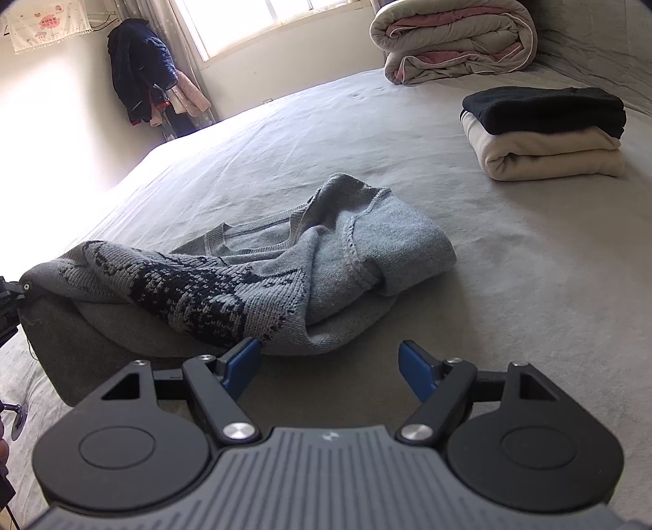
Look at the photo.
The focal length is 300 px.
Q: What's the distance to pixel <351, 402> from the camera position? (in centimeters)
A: ~16.7 cm
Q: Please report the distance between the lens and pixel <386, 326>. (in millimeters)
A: ~199 mm
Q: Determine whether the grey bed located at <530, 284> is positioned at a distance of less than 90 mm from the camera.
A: no
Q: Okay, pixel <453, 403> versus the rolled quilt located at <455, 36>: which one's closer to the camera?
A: pixel <453, 403>
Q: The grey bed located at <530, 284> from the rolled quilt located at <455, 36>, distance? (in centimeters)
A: ~79.4 cm
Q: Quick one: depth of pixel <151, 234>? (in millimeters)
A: ~499 mm
